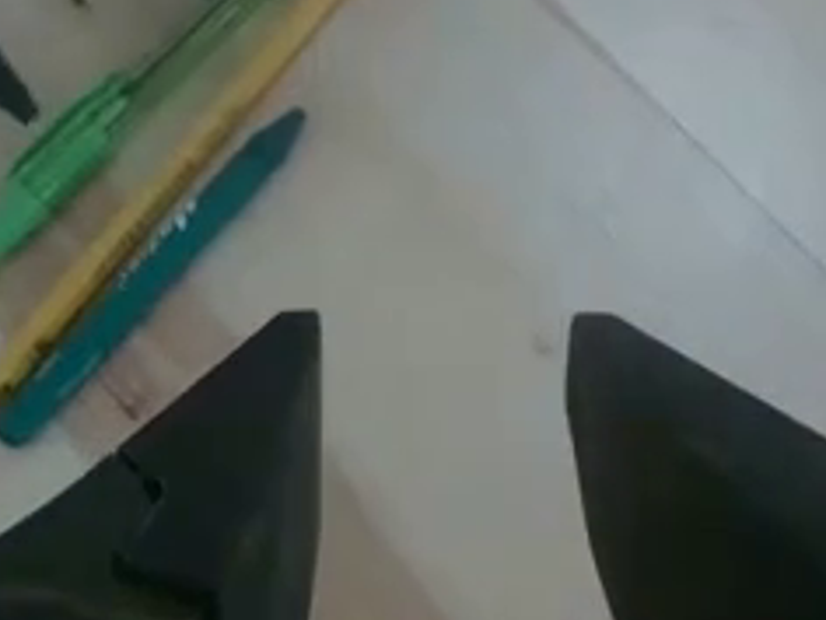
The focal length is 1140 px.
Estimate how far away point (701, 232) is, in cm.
22.1
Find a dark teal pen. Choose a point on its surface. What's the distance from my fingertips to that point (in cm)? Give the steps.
Where the fingertips would meet: at (450, 357), depth ≈ 10.9 cm
Dark teal pen: at (215, 208), depth ≈ 23.4 cm
Ahead = object depth − fingertip depth = 23.4 − 10.9 = 12.5 cm
Right of the fingertips ≈ -3.6 cm
Down from the fingertips ≈ -0.9 cm
Straight-line distance = √(ahead² + right² + down²) = √(12.5² + (-3.6)² + (-0.9)²) = 13.0 cm
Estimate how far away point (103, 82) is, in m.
0.25
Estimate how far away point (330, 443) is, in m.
0.22
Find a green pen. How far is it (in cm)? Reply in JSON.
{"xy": [68, 155], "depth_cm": 24.2}
